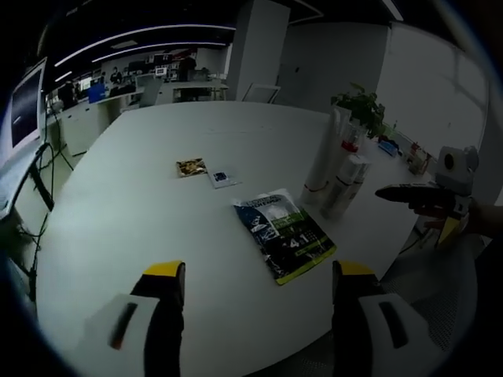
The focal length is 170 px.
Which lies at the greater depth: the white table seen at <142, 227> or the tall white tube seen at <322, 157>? The tall white tube
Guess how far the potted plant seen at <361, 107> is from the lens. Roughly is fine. 71 cm
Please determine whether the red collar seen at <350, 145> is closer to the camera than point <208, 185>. Yep
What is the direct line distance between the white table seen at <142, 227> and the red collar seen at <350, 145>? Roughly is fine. 38 cm
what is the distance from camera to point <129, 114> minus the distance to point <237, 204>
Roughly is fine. 37 cm
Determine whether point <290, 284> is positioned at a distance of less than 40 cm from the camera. Yep
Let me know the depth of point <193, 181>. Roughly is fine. 32 cm
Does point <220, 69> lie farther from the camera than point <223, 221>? Yep
